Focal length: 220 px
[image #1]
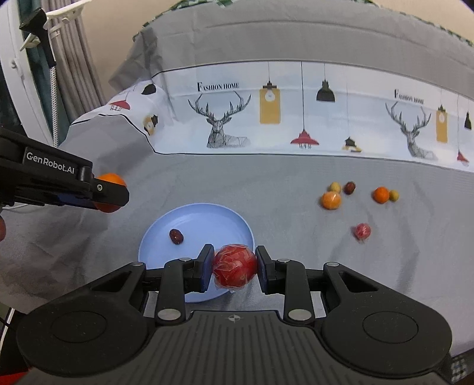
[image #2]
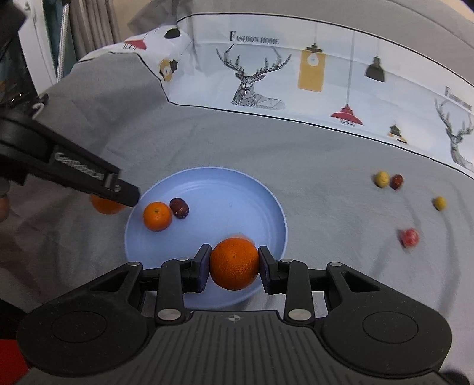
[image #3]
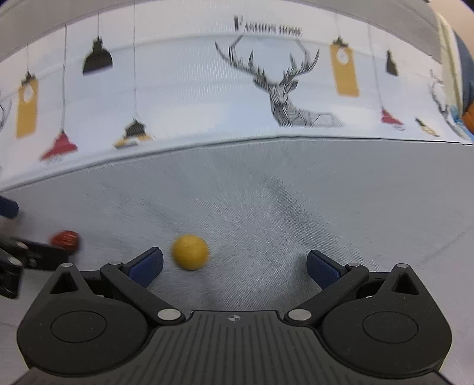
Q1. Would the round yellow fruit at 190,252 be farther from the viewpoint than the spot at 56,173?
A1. no

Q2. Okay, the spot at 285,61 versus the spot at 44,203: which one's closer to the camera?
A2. spot at 44,203

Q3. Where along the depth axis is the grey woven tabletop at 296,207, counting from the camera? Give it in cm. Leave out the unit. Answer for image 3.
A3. 18.9

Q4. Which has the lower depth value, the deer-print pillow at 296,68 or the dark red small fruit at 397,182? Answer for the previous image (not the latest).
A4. dark red small fruit

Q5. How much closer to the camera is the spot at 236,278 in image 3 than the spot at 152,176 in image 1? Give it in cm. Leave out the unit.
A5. 39.1

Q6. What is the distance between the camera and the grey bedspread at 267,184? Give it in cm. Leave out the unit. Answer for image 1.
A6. 48.5

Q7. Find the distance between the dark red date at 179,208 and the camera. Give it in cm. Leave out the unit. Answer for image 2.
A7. 28.2

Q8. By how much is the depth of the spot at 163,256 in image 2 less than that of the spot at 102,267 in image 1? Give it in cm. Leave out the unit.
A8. 9.8

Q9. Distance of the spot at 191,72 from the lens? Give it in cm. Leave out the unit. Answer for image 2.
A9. 52.9

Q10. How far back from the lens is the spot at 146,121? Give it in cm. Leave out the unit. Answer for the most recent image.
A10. 29.5

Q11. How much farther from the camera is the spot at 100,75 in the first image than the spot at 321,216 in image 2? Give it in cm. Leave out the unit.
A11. 54.7

